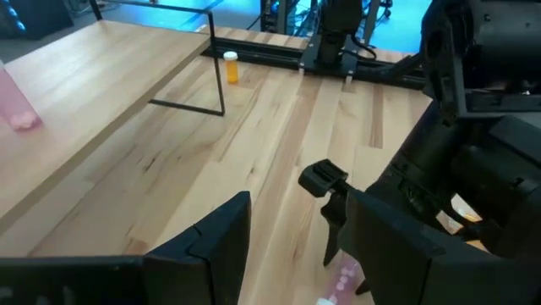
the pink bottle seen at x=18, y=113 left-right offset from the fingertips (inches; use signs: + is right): -9
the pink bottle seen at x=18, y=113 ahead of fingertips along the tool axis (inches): 5
